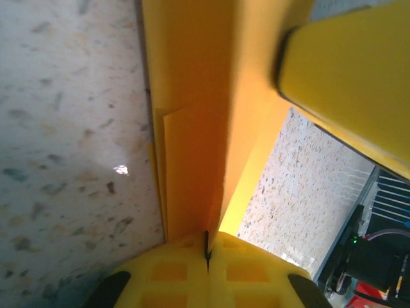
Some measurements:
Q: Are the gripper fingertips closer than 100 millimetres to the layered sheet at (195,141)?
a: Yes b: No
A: a
